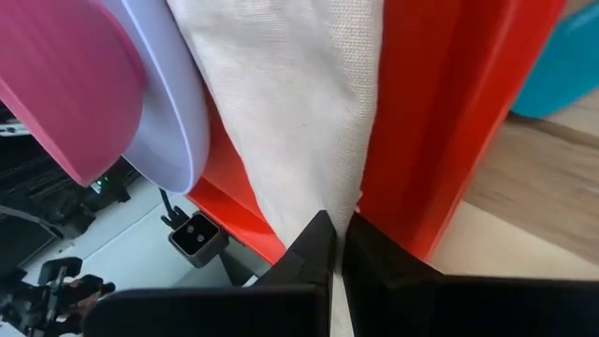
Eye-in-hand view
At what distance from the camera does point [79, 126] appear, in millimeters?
167 millimeters

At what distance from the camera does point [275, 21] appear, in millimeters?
108 millimeters

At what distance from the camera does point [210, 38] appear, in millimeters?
137 millimeters

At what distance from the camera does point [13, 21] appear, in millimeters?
144 millimeters

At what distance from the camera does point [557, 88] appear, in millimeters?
81 millimeters

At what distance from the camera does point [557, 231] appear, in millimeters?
106 millimeters

